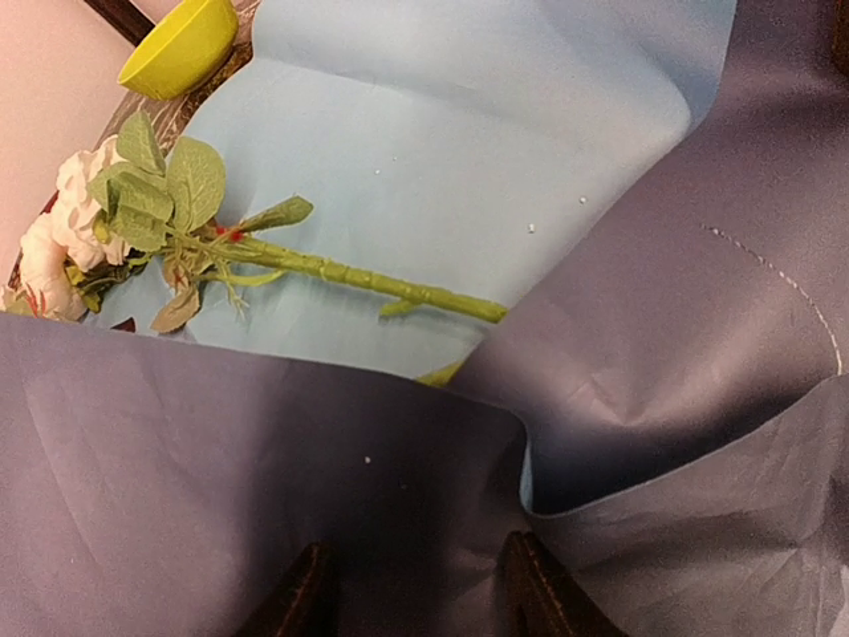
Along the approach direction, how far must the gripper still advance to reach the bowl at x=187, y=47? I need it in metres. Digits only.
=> 0.255
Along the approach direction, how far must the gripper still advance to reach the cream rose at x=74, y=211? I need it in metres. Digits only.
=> 0.121
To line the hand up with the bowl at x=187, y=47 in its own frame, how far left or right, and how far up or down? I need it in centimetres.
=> left by 16.7 and up by 16.2
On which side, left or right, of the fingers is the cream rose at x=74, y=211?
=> left
